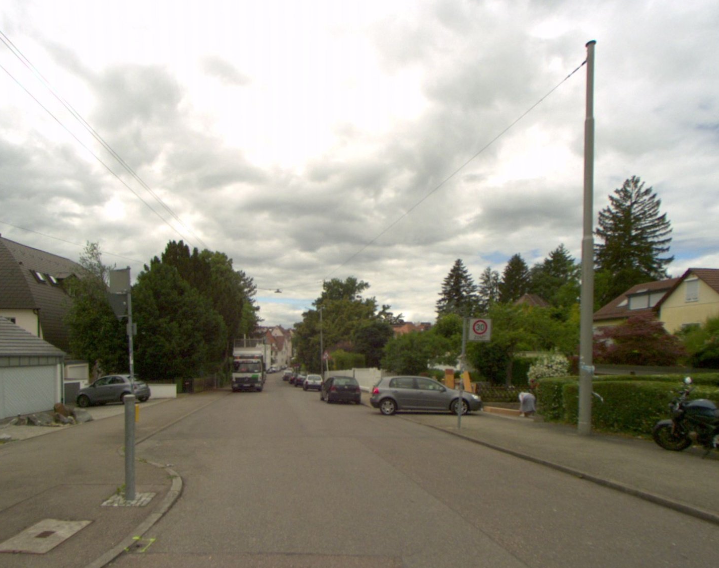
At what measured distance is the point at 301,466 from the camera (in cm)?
739

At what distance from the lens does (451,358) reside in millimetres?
27849

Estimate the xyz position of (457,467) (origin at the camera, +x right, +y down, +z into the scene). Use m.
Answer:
(1.71, 3.21, 7.83)

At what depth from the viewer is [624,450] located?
944cm

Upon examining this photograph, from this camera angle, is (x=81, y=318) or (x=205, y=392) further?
(x=205, y=392)

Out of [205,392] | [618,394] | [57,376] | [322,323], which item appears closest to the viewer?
[618,394]

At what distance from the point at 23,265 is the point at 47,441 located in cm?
2408

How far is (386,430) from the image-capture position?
12.6m

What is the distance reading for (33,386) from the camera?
18.0 m

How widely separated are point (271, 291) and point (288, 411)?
1115cm

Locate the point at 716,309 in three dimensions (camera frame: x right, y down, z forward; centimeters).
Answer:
(2643, 231, 3779)

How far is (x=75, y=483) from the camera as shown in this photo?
5.74 m

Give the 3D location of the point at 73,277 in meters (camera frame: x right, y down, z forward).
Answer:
(-17.77, -0.46, 27.20)

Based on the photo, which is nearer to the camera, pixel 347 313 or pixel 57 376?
pixel 57 376

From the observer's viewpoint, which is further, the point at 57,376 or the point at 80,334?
the point at 80,334

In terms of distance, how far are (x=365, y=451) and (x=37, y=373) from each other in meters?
17.0

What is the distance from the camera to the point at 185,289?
2924 centimetres

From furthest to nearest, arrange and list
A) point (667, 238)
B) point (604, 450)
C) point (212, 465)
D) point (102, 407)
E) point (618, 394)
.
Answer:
point (667, 238), point (102, 407), point (618, 394), point (604, 450), point (212, 465)

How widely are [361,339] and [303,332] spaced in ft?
54.3

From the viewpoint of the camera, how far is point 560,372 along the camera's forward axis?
20730 millimetres

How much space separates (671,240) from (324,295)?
4921cm

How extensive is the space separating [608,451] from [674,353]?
14.8m

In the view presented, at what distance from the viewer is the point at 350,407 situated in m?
20.9
